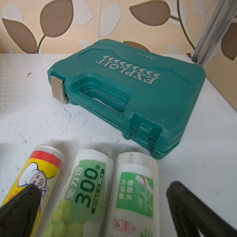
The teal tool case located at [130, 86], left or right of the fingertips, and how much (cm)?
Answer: right by 4.8 centimeters
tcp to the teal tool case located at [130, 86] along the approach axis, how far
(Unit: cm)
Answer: 14.7 centimeters
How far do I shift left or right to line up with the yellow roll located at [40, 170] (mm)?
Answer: left by 65 millimeters
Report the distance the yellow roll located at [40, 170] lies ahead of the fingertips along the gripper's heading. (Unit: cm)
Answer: 4.1 centimeters
